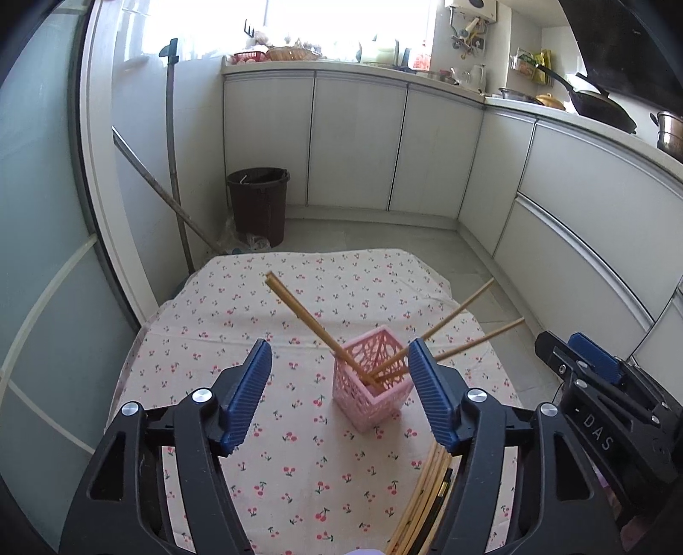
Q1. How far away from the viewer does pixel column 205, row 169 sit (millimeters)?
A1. approx. 868 millimetres

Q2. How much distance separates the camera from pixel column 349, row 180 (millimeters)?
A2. approx. 1174 millimetres

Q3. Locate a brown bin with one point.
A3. column 258, row 205

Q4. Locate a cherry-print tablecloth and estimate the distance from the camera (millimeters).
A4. column 239, row 325, 406 millimetres

